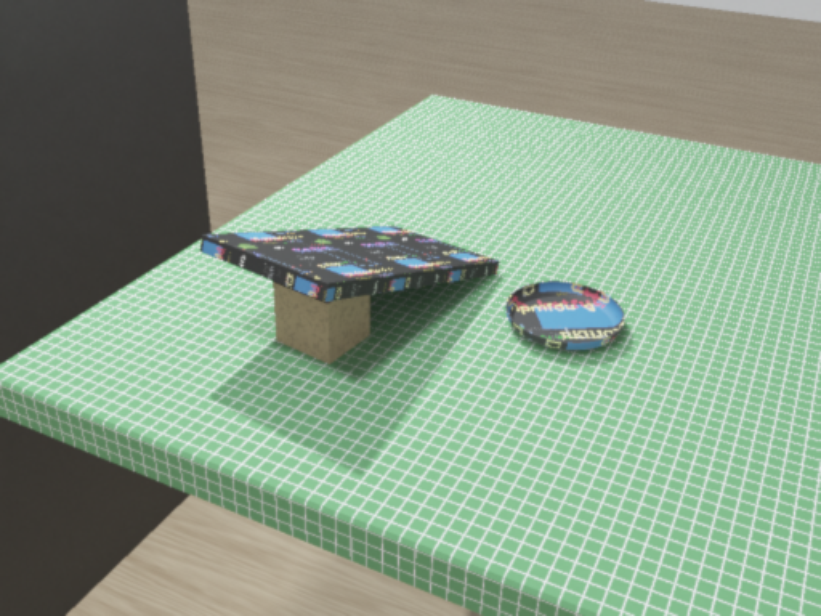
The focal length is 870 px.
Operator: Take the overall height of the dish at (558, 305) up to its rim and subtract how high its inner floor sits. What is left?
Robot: about 1 cm
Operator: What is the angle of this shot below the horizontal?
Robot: about 31 degrees
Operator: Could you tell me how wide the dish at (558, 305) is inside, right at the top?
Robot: about 8 cm
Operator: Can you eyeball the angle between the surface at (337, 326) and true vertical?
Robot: about 0 degrees
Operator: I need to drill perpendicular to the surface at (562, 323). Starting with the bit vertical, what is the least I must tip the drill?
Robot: about 0 degrees
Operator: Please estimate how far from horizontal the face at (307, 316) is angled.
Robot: about 90 degrees
